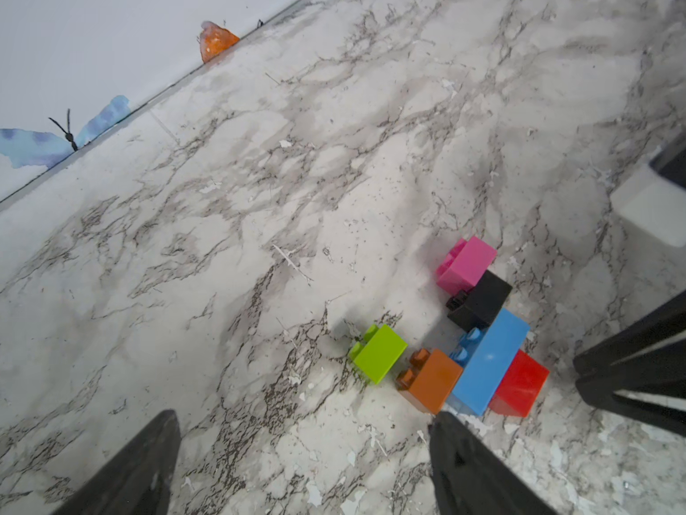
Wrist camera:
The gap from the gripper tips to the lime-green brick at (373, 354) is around 0.107 meters.
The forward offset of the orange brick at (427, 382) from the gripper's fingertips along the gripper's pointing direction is 0.068 meters.
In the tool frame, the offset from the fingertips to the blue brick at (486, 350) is 0.116 meters right, 0.048 meters down and 0.079 meters forward.
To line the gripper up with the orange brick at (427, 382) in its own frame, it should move 0.077 meters right and 0.061 meters down.
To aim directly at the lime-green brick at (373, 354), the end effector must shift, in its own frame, down.
